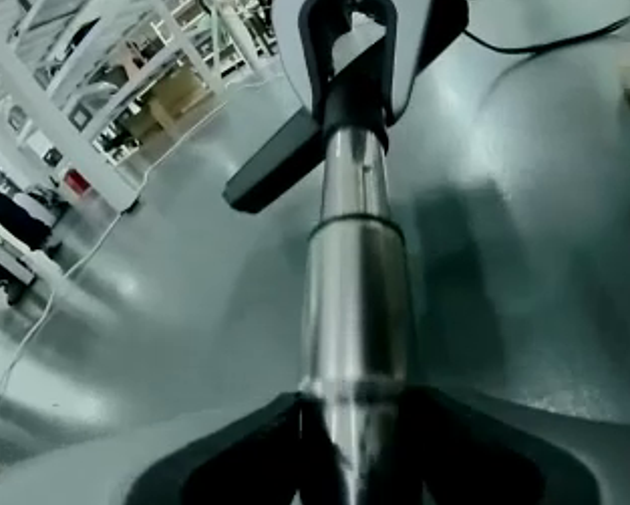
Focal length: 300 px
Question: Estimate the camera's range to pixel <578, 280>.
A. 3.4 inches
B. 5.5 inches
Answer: B

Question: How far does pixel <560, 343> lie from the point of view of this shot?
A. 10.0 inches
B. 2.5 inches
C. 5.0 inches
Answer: C

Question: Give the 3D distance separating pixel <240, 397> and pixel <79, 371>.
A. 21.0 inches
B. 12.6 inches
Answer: B

